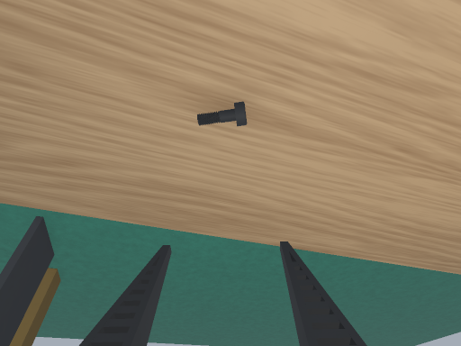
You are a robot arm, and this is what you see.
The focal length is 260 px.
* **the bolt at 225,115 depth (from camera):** 24.7 centimetres
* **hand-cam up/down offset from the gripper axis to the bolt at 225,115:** up: 4.9 centimetres
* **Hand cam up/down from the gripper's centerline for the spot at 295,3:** up
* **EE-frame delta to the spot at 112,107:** left: 11.6 centimetres, up: 5.4 centimetres, forward: 13.8 centimetres
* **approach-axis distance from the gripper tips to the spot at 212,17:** 11.6 centimetres
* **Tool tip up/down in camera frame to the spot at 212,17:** up
